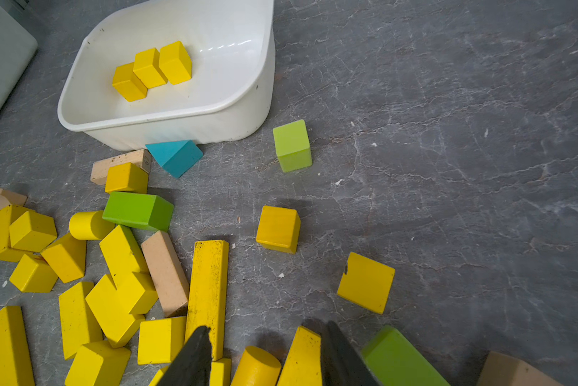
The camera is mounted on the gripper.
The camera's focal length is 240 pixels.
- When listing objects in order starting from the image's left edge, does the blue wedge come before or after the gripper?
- Before.
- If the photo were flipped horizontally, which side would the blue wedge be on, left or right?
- Right.
